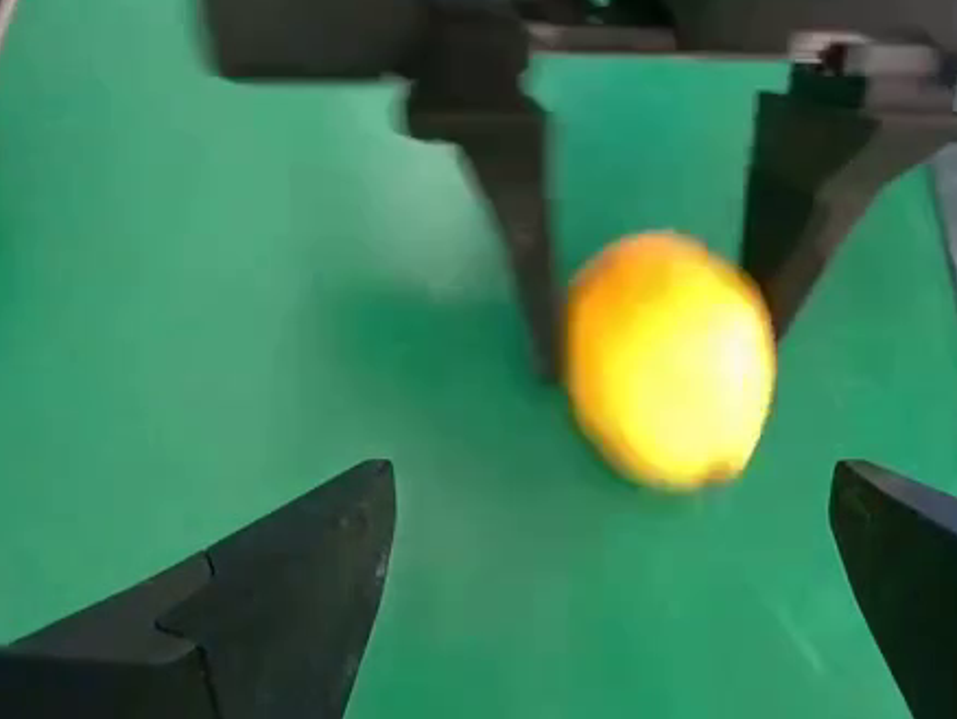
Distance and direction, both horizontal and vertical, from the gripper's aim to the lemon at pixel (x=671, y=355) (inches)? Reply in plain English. 0.5 in to the right and 0.2 in up, roughly.
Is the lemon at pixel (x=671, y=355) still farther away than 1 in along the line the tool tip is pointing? Yes.
